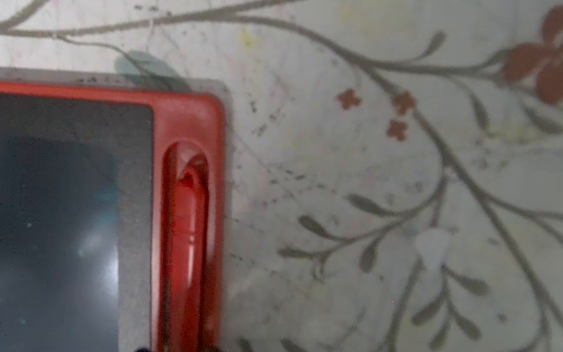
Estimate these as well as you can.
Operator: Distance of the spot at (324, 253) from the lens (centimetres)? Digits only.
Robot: 9.4
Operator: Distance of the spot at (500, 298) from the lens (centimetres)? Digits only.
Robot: 9.5
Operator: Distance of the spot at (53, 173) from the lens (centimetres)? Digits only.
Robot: 8.7
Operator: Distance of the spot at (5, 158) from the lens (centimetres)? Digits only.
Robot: 8.7
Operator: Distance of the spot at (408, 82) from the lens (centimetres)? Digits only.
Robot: 8.4
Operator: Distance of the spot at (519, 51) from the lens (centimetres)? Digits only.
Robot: 8.2
